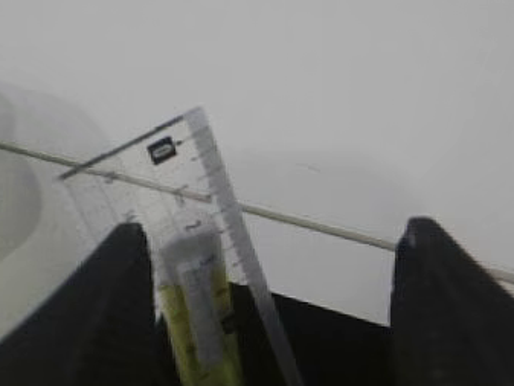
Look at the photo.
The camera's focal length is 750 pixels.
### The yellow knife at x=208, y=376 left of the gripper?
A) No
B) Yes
B) Yes

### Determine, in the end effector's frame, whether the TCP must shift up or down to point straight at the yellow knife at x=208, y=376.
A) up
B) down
B) down

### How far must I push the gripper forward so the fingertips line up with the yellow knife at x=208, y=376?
0.031 meters

